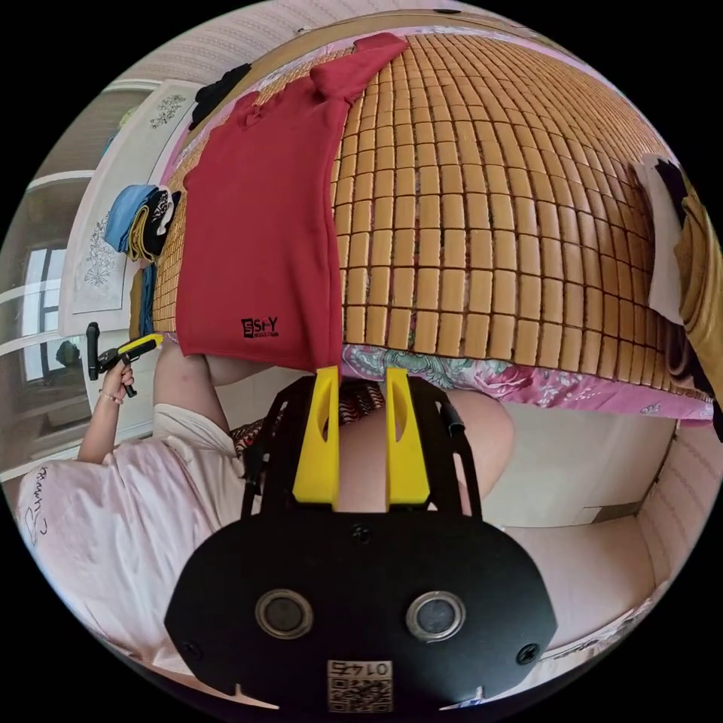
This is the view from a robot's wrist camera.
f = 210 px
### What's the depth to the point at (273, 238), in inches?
9.9 inches

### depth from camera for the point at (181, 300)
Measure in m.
0.393 meters

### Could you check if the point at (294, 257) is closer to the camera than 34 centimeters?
yes

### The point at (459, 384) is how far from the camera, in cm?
22.5 centimeters

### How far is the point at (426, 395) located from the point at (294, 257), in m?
0.239 meters

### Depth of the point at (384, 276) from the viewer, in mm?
210 millimeters

